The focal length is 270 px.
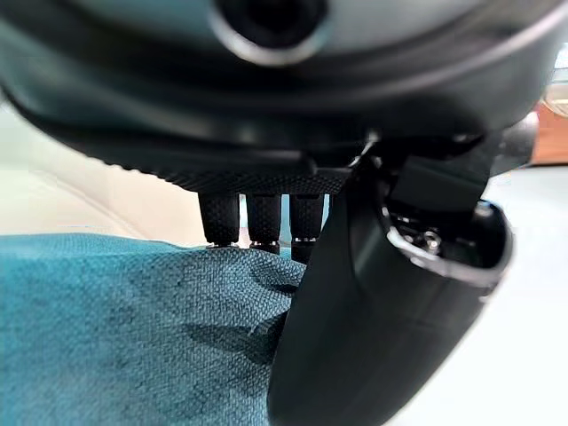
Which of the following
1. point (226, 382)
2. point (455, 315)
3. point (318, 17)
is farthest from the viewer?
point (226, 382)

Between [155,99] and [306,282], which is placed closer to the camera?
[155,99]

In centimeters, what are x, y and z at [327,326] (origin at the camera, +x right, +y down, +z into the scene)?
(0.9, 3.1, 8.0)

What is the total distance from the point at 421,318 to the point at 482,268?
0.018 metres

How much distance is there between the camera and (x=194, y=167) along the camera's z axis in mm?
66

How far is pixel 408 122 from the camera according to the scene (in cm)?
5.8

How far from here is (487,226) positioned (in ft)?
0.211

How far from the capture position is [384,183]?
69mm

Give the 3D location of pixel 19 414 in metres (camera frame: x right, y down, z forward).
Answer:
(-0.097, 0.067, 0.090)

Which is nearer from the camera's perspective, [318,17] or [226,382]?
[318,17]

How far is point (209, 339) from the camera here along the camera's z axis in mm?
96

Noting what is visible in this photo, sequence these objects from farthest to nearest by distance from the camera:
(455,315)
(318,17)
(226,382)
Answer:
(226,382) → (455,315) → (318,17)

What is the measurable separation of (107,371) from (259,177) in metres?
0.093

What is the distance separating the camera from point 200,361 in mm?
96

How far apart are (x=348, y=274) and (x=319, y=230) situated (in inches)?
2.25

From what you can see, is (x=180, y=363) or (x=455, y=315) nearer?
(x=455, y=315)

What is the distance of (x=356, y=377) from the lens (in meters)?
0.079

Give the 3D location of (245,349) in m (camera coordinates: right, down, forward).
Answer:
(-0.018, 0.045, 0.096)

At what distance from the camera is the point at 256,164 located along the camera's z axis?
0.216 feet

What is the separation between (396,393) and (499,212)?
0.058 meters

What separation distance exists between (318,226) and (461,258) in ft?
0.235

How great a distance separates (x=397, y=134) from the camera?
0.060 metres
